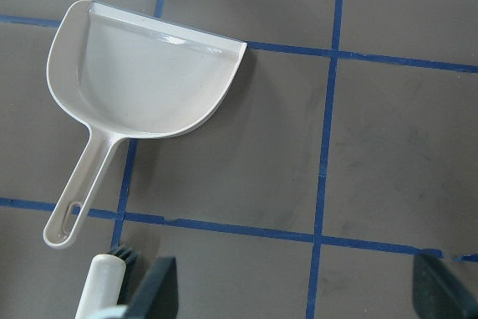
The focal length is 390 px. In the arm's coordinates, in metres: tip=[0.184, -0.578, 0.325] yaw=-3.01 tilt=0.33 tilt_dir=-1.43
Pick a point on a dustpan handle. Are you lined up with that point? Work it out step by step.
Dustpan handle: at (60, 231)
Going straight down, the gripper lands at: (276, 231)
Error right in the picture ~ -0.230 m
Error up in the picture ~ 0.005 m
Picture right, in the arm's axes = (cos(yaw), sin(yaw)) = (cos(-3.01), sin(-3.01)) = (-0.991, -0.131)
Picture up, in the arm's axes = (-sin(yaw), cos(yaw)) = (0.131, -0.991)
Move = error right * picture right + error up * picture up = -0.230 * (-0.991, -0.131) + 0.005 * (0.131, -0.991) = (0.229, 0.025) m
New position = tip + move = (0.184, -0.578) + (0.229, 0.025) = (0.413, -0.553) m
Distance to move = sqrt(0.229**2 + 0.025**2) = 0.230 m
Lined up (within 0.02 m)? 0.230 >= 0.02, so no
